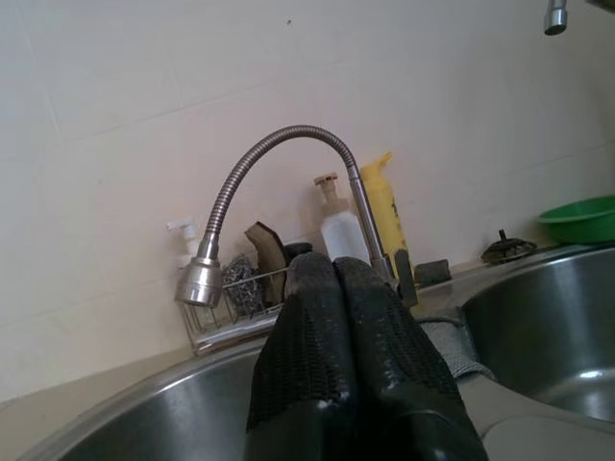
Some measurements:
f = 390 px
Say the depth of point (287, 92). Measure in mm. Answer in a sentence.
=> The camera sees point (287, 92) at a depth of 577 mm.
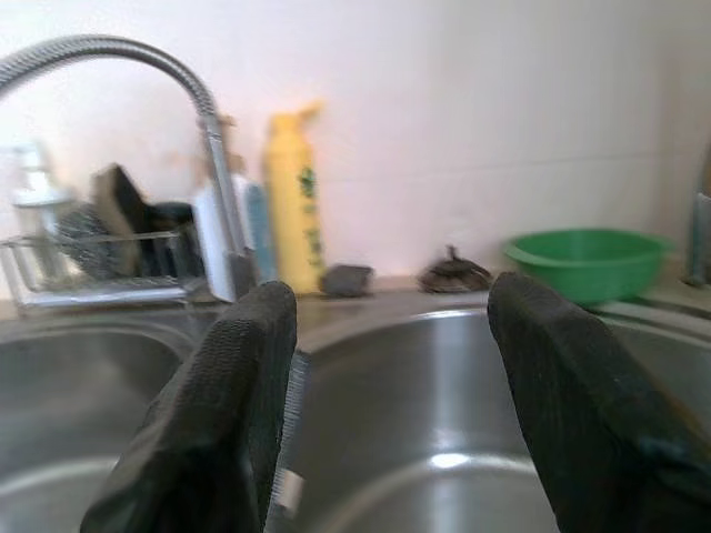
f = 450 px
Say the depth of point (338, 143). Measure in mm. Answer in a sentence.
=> The camera sees point (338, 143) at a depth of 474 mm.
